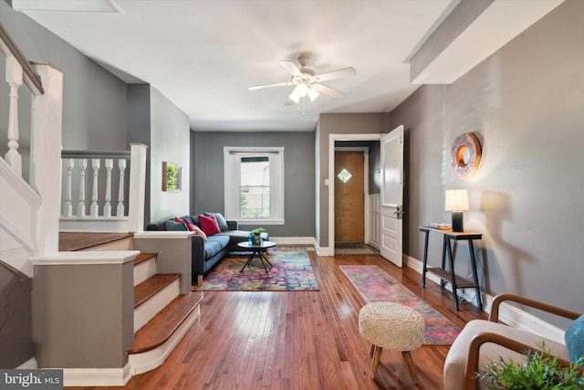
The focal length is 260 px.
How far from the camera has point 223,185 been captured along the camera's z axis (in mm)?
6426

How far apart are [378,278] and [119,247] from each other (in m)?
3.25

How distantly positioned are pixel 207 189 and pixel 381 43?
5.03 metres

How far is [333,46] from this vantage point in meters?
2.75

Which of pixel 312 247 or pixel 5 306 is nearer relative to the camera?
pixel 5 306

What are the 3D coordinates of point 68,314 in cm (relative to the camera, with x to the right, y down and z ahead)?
(-140, 75, 162)

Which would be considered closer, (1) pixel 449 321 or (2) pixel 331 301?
(1) pixel 449 321

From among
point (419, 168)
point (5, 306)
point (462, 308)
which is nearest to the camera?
point (5, 306)

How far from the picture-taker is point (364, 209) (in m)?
6.62

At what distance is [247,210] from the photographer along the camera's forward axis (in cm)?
653

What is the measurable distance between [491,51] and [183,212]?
5.05 meters

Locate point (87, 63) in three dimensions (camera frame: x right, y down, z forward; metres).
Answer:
(-2.44, -1.57, 3.09)

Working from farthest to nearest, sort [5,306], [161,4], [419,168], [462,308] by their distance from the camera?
[419,168]
[462,308]
[161,4]
[5,306]

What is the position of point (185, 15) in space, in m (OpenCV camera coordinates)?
(-0.94, -1.58, 2.29)

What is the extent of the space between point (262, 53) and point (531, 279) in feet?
10.9

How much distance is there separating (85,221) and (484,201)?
13.9 feet

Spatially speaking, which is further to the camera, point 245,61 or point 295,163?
point 295,163

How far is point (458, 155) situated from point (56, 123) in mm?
3755

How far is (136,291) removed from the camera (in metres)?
2.16

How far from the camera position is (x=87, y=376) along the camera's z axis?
5.32 feet

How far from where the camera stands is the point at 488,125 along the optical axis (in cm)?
263

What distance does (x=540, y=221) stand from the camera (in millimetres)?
2070

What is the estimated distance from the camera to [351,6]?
216cm
